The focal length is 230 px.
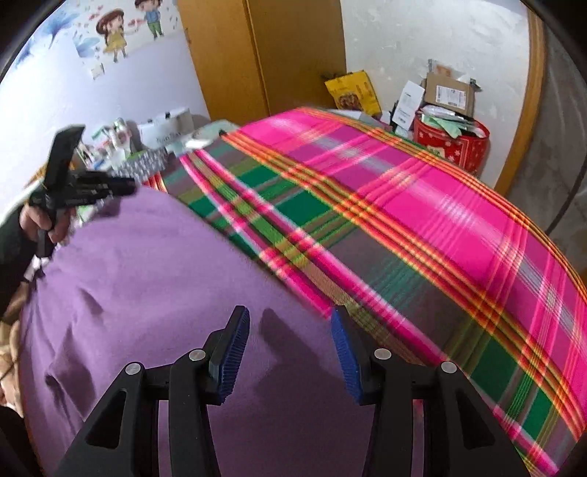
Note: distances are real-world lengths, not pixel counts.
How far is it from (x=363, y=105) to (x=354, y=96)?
66 millimetres

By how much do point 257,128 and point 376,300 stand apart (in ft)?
1.036

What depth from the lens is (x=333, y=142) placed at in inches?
10.46

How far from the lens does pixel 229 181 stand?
23.9 centimetres

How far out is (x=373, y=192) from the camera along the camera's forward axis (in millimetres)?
199

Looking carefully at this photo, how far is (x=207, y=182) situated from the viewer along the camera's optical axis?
246mm

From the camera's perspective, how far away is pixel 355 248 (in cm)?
16.5

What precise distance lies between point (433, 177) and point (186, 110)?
4.802 ft

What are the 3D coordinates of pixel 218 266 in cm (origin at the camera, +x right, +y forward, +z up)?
(-5.8, 16.8, -1.1)

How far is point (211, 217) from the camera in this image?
8.16 inches

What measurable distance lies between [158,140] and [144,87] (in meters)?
0.460

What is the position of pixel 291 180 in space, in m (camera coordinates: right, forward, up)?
(-0.001, 0.224, 0.073)

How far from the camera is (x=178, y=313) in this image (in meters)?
0.146

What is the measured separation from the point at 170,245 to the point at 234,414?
0.155 m

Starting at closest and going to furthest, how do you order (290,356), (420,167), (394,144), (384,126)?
(290,356) → (420,167) → (394,144) → (384,126)

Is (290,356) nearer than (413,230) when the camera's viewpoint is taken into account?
Yes

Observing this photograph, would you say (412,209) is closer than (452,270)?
No

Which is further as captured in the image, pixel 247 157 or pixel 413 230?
pixel 247 157

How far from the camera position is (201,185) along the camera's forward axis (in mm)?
244

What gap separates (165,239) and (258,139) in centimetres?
19.5

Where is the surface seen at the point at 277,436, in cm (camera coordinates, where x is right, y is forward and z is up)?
(-0.8, 9.4, -10.1)

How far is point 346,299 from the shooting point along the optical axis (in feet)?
0.466

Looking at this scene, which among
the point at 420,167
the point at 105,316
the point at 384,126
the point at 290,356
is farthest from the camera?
the point at 384,126
